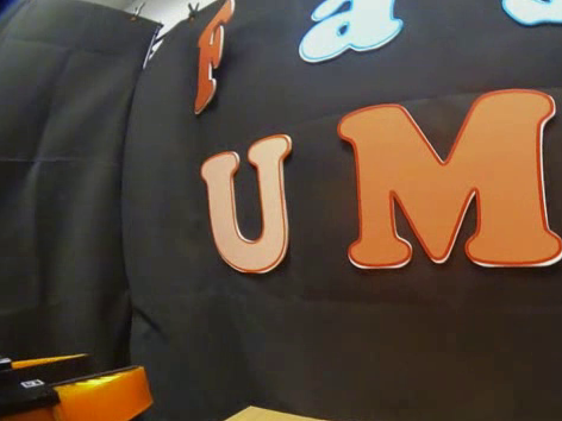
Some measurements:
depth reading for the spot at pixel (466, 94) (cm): 56.3
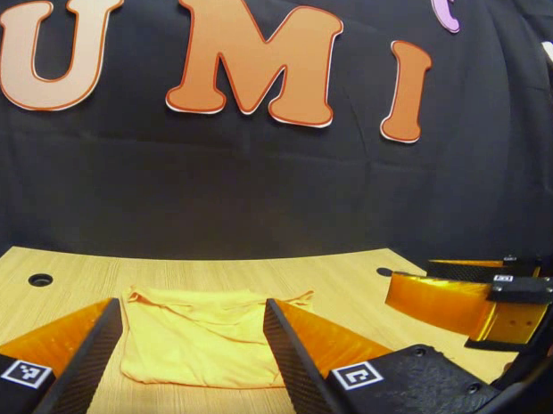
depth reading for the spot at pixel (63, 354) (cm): 8.0
